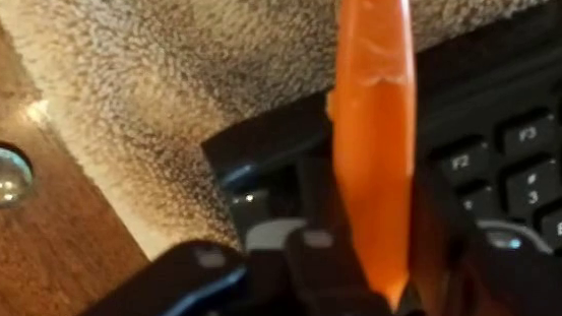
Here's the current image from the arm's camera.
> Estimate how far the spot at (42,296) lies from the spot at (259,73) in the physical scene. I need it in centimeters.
It's about 10.4 centimeters.
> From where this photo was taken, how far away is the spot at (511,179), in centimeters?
Roughly 20.1 centimeters from the viewpoint.
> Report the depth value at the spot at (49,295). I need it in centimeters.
About 23.6 centimeters.
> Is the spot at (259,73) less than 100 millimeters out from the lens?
no
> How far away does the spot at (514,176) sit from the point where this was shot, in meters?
0.201 meters or so.
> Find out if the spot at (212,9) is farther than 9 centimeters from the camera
yes
